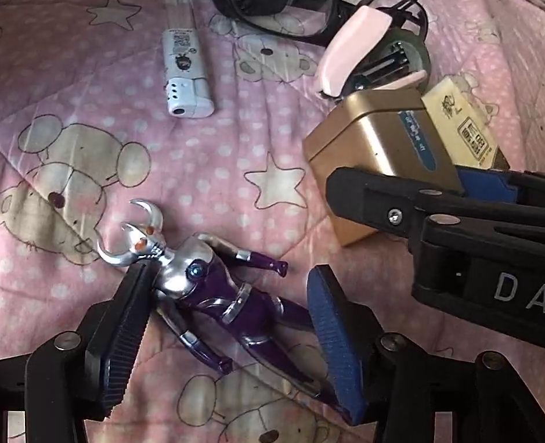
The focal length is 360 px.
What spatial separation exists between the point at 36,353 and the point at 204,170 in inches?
3.79

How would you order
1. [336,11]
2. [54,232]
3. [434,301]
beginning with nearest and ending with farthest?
[434,301] < [54,232] < [336,11]

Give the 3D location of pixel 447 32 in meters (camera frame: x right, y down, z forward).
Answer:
(0.175, -0.173, 0.280)

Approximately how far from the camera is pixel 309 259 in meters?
0.15

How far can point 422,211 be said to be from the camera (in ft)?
0.32

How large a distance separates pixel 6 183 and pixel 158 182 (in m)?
0.06

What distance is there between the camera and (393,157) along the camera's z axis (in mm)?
124

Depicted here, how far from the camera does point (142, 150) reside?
134 mm

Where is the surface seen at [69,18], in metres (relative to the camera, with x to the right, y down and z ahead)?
(-0.101, -0.101, 0.138)

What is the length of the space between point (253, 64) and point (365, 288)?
4.80 inches

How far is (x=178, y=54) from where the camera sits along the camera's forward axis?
145 mm

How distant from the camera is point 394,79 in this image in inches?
6.67

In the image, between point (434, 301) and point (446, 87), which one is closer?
point (434, 301)

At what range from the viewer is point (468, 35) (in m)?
0.29

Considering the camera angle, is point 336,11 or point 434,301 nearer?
point 434,301

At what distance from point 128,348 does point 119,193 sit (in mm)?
64

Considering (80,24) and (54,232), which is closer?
(54,232)

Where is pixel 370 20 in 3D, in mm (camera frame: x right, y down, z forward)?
(53, -100, 158)

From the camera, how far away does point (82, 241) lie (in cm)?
11.5

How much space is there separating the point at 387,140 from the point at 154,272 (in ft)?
0.31

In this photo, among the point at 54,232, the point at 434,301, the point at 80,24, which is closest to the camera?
the point at 434,301

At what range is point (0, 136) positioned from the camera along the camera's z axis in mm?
111

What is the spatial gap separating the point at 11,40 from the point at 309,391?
20.6 centimetres
